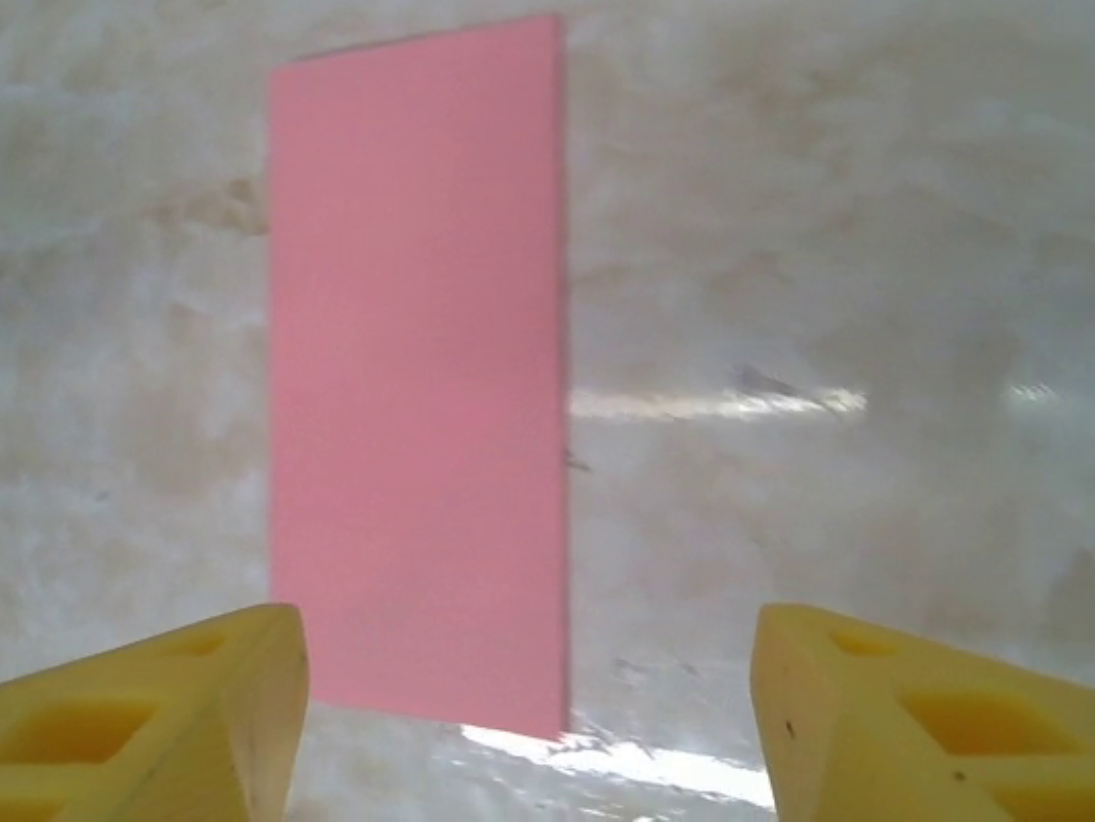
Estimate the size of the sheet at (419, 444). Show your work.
True size ~ 19.6 cm
Opposite edges: (419, 38), (419, 716)
Size in pixels = 716 - 38 = 678 px
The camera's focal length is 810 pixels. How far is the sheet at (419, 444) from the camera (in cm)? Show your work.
Depth = focal length * true size / size in pixels = 810 * 19.6 / 678 = 23.4 cm
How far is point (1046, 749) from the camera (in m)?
0.064
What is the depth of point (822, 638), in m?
0.079
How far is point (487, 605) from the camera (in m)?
0.217
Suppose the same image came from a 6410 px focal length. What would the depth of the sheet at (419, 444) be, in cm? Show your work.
Depth = focal length * true size / size in pixels = 6410 * 19.6 / 678 = 185.3 cm
